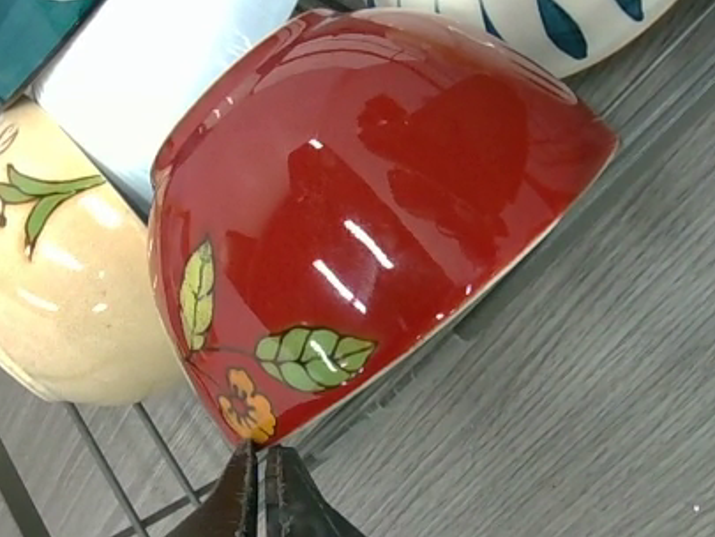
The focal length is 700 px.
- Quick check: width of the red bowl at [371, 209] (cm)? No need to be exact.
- 9 cm
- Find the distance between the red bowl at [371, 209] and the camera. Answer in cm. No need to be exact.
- 12 cm
